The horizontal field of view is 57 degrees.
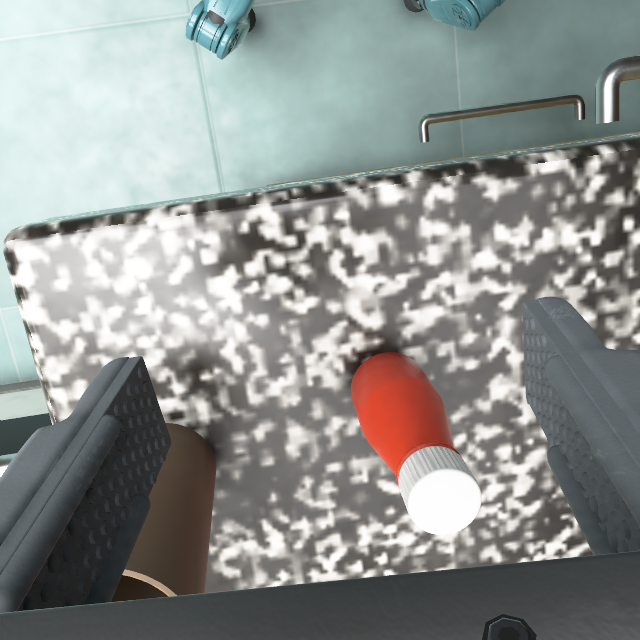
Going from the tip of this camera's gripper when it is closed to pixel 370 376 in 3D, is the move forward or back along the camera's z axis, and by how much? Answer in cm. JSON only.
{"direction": "forward", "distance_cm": 10.4}

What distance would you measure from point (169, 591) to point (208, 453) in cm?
10.0

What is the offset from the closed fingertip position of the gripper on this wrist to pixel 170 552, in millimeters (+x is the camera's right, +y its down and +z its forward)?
(-52, 60, 37)

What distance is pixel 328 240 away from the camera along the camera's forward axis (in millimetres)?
262

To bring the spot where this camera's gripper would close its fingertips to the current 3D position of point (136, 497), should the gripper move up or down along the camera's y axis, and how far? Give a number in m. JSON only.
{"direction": "down", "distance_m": 0.026}

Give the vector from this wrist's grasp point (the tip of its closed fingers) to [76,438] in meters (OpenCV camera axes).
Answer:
(-0.053, 0.010, -0.033)

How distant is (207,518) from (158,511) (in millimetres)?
32

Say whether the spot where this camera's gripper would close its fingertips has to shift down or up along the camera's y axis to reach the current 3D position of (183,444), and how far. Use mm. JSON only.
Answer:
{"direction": "down", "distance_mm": 40}

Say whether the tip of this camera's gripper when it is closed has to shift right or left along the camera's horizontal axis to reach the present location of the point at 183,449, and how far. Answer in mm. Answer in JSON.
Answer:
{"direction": "left", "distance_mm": 63}

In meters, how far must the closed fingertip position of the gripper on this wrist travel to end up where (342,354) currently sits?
0.124

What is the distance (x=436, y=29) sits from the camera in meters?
1.060

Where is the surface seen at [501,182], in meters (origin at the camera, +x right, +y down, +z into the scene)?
(0.080, -0.061, 0.261)

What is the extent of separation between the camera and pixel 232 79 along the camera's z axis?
105.7 centimetres

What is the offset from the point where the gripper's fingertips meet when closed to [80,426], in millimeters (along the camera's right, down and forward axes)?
(-54, 8, -29)

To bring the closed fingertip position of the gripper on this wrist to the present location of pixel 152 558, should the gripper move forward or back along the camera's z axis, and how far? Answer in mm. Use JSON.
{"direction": "forward", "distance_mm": 29}

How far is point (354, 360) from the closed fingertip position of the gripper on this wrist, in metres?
0.126

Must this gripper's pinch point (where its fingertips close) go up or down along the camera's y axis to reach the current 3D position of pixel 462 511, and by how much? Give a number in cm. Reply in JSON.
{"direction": "down", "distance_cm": 4.6}

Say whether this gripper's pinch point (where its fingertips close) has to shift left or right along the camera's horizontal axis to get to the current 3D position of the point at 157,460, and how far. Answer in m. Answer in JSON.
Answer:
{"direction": "left", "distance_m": 0.045}

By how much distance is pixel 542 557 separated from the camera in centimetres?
31.5

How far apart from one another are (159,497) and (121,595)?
0.164 feet
